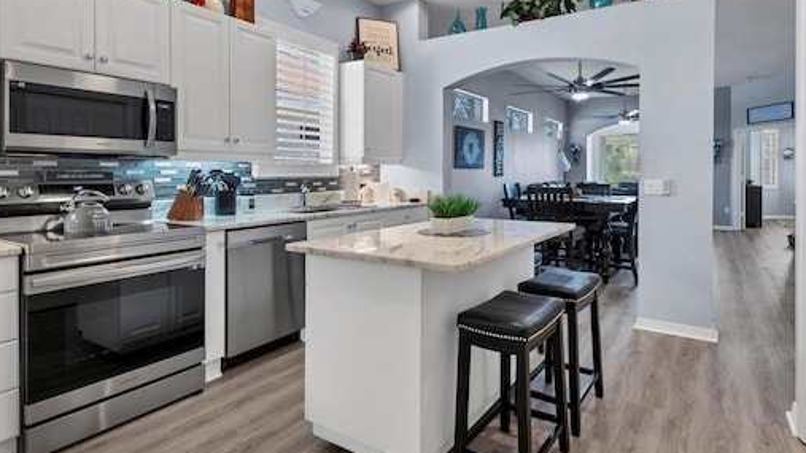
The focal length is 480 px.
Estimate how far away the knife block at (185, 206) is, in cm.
302.3
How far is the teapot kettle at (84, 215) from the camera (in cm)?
247.7
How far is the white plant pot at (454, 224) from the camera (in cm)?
239.8
